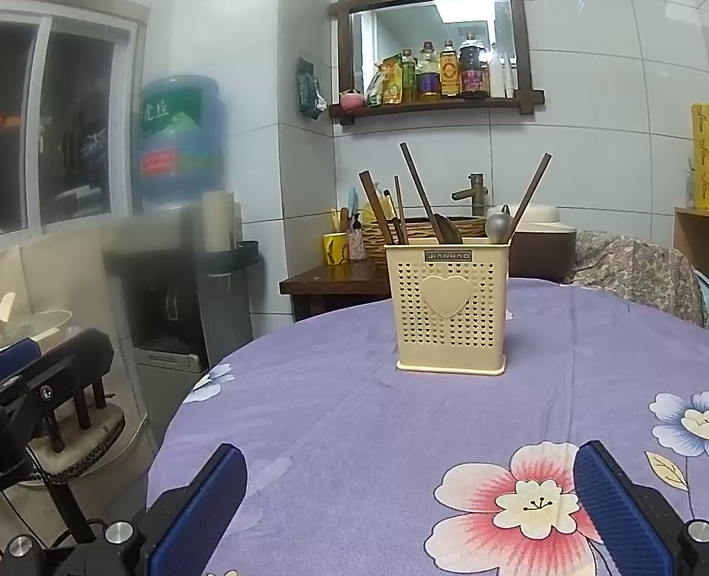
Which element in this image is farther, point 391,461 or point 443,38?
point 443,38

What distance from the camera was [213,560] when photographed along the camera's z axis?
0.716 ft

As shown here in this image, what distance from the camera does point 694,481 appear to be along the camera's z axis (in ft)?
0.686

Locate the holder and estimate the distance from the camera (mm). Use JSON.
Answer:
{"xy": [451, 306], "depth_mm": 454}

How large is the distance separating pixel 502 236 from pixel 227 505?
1.410 feet

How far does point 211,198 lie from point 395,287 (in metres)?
0.766

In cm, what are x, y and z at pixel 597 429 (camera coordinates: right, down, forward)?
(22.1, 12.7, 31.2)

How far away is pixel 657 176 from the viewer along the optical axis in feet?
3.708

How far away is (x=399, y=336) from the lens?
49.4cm

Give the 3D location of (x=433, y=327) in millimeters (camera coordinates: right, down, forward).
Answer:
(92, 46, 472)

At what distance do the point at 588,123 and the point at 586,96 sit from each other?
0.347 ft

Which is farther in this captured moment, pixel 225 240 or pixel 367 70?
pixel 367 70

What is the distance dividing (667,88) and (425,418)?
59.40 inches

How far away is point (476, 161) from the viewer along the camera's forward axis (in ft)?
4.495

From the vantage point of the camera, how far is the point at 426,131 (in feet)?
4.630

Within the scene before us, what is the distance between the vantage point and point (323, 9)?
1.367 m

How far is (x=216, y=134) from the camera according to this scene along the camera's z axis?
1182 mm
